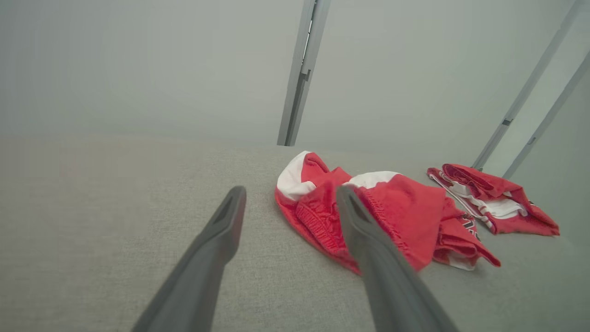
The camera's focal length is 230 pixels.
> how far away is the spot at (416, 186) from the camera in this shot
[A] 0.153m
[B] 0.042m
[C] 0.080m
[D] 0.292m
D
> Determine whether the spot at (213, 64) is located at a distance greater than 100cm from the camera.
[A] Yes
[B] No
B
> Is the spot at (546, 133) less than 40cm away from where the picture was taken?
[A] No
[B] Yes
A
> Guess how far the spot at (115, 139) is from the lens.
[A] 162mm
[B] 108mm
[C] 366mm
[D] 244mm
C
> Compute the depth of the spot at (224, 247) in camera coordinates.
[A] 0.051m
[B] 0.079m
B
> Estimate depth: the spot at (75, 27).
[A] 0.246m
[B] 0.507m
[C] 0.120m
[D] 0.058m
B
